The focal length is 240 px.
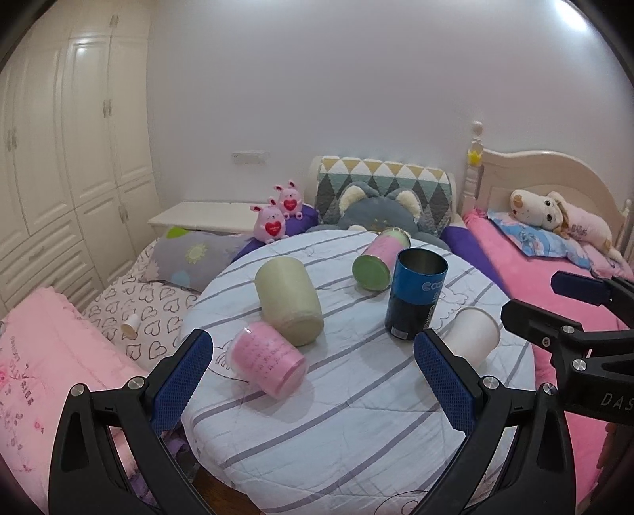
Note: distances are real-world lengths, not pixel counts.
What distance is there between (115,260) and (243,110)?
136.7 centimetres

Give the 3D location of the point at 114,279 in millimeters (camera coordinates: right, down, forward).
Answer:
(-1458, 141, 1373)

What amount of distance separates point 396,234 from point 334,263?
128mm

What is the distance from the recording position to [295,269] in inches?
12.64

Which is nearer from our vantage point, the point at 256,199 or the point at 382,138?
the point at 382,138

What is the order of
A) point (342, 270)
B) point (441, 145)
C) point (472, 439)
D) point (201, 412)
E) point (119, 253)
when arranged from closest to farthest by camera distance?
point (472, 439) → point (201, 412) → point (342, 270) → point (441, 145) → point (119, 253)

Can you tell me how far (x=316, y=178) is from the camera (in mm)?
1133

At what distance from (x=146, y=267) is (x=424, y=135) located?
1639 mm

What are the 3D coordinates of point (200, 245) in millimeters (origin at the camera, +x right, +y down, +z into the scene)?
(-532, -70, 1090)

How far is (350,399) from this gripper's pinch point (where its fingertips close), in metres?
0.15

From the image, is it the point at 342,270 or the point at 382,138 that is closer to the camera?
the point at 342,270

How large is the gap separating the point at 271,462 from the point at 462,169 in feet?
4.50

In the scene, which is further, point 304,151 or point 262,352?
point 304,151

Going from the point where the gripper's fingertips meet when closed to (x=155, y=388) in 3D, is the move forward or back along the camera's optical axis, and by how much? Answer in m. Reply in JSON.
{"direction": "back", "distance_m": 0.069}

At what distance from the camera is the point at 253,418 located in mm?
203

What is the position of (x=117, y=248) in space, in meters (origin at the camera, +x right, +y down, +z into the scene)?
(-1.419, -0.090, 1.380)

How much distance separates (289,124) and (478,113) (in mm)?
1018

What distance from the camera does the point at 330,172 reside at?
1.11 m

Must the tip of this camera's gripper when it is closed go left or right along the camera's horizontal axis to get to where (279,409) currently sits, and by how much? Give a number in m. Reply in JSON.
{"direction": "left", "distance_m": 0.032}

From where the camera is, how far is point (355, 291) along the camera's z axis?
1.265ft

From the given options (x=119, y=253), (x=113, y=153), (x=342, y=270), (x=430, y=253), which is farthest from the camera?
(x=119, y=253)

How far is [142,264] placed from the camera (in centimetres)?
117.5

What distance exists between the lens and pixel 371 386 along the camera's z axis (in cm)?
23.9

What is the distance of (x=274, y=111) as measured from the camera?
3.804ft

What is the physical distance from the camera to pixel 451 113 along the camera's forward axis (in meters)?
0.90

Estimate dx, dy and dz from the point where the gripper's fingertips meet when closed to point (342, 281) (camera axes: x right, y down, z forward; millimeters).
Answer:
(54, 1, 278)
